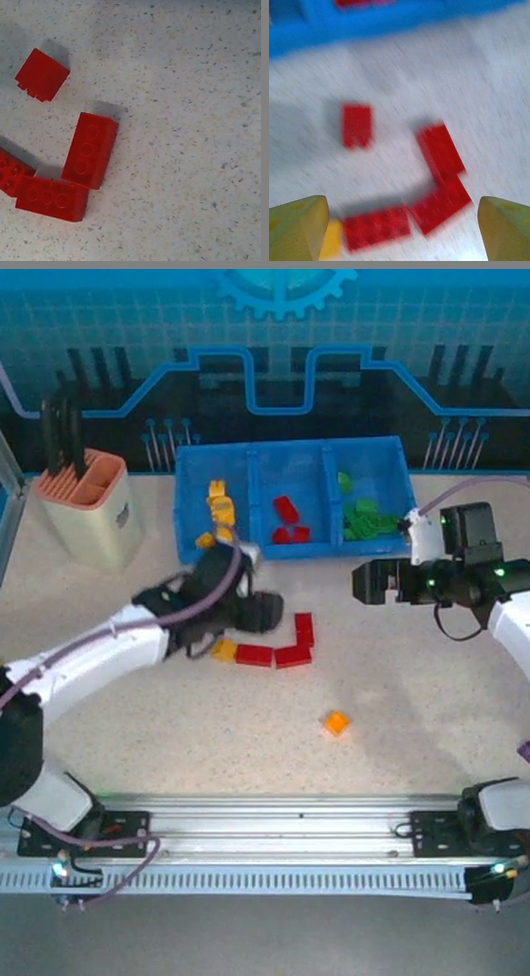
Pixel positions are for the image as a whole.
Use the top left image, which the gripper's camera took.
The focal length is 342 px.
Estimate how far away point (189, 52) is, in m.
0.305
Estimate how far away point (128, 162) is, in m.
0.306
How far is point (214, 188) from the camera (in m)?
0.270
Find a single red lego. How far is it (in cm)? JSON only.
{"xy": [43, 74], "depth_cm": 33.1}
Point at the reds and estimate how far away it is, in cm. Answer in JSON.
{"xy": [52, 199], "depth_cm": 30.7}
